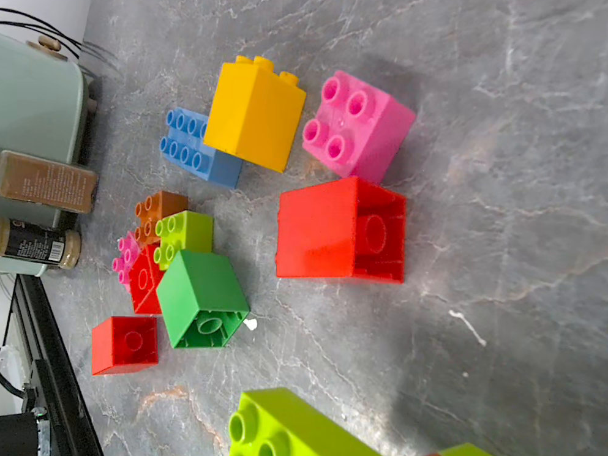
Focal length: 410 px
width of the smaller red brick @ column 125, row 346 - 0.046 m
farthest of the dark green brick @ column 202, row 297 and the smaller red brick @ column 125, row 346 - the smaller red brick
